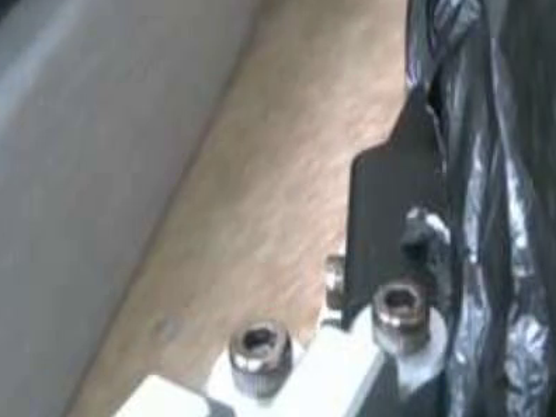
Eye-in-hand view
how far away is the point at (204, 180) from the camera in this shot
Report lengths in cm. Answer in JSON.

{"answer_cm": 52.9}

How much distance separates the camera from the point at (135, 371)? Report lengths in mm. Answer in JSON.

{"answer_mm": 466}

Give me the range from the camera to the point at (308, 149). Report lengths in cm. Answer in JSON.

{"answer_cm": 52.2}

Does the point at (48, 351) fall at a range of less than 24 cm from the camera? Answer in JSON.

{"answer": false}

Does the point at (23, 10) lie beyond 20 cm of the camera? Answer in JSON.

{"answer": true}

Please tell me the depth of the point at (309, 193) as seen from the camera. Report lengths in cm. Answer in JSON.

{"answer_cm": 50.2}

